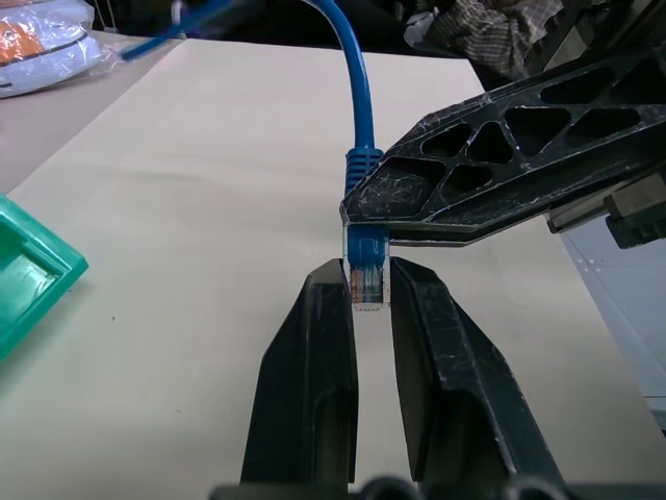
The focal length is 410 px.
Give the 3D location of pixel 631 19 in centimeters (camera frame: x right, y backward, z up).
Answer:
(6.8, -9.2, 5.3)

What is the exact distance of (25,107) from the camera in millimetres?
385

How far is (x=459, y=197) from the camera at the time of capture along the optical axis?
3.33 inches

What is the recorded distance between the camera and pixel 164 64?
18.75 inches

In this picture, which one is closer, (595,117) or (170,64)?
(595,117)

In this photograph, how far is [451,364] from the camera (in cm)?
6.3

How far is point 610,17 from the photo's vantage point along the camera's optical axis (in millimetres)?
97

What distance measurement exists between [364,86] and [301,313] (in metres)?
0.063

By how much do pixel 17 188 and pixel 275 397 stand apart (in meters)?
0.311

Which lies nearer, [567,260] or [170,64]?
[567,260]

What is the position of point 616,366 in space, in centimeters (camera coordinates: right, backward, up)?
(14.1, -20.2, -5.7)

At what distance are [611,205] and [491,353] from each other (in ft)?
0.197

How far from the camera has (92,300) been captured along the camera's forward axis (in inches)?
8.26

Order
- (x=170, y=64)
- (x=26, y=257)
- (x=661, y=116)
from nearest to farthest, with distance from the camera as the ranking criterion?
(x=661, y=116)
(x=26, y=257)
(x=170, y=64)

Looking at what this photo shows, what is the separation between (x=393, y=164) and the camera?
0.092 m

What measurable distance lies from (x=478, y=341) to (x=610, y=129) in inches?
2.09

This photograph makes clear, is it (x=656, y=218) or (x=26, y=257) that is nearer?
(x=656, y=218)

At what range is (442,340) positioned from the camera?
6.6cm

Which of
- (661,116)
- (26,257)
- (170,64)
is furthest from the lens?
(170,64)

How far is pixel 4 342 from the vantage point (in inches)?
6.22

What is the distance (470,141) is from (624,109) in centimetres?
2.9

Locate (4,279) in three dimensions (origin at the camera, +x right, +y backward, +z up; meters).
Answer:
(-0.146, -0.179, -0.013)

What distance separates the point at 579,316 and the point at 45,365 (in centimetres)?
27.0
